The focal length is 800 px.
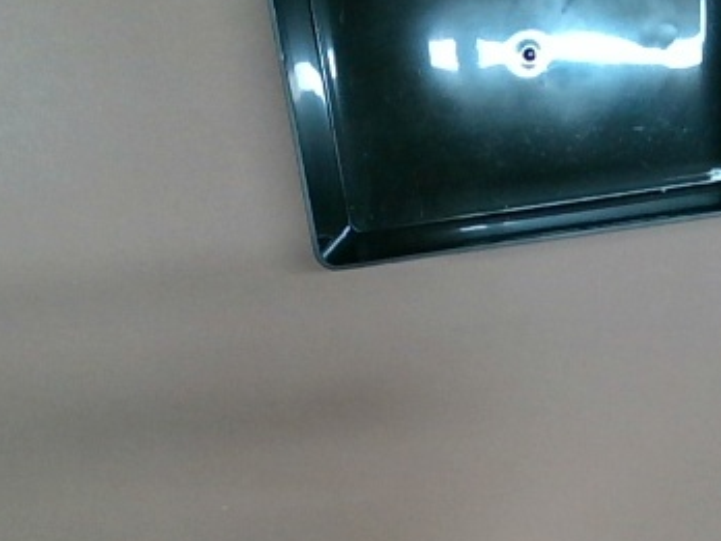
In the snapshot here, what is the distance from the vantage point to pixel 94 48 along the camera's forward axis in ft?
2.03

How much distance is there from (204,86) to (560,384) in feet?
1.15

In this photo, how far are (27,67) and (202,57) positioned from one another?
0.13 metres

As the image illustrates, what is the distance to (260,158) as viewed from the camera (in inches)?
24.31

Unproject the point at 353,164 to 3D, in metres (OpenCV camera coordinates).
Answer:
(-0.003, -0.077, 0.610)

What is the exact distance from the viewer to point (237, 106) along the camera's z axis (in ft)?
2.01

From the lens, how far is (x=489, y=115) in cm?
59.1

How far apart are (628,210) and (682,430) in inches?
7.23

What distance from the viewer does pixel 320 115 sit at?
1.939ft

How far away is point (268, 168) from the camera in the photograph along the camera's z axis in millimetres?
618

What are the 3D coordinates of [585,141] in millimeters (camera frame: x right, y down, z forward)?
(166, -94, 585)

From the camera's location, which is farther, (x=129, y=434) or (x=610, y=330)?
(x=129, y=434)

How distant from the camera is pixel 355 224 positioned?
0.62 m

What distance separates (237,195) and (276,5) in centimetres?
14.8

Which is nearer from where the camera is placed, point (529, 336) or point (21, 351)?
point (529, 336)

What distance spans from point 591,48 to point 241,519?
0.46 m

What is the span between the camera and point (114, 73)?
62.1 cm

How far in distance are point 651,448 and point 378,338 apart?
237mm

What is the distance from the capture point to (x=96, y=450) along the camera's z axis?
675 mm

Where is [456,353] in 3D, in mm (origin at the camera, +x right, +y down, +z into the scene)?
(76, 65, 622)
